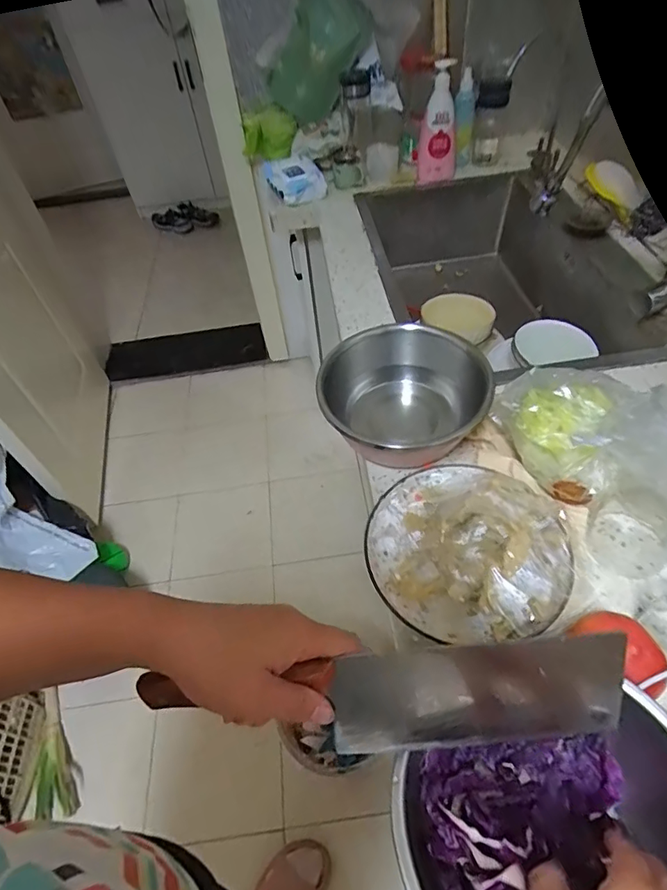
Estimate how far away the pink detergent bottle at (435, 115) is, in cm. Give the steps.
Opposite edges: (437, 59), (437, 183)
Physical size ~ 27.4 cm
Apparent size = 183 - 59 = 124 px
Focal length ~ 480 px
Depth = focal length * physical size / apparent size = 480 * 27.4 / 124 = 106.1 cm
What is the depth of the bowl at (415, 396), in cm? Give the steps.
Opposite edges: (316, 396), (494, 396)
Physical size ~ 23.2 cm
Apparent size = 494 - 316 = 178 px
Depth = focal length * physical size / apparent size = 480 * 23.2 / 178 = 62.6 cm
